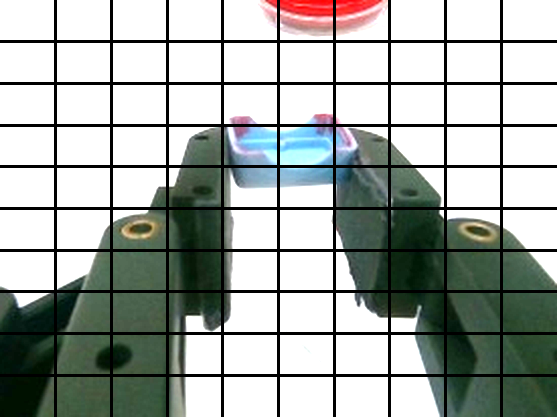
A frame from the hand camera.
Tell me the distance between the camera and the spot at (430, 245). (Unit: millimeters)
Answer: The spot at (430, 245) appears at a camera distance of 85 millimetres.
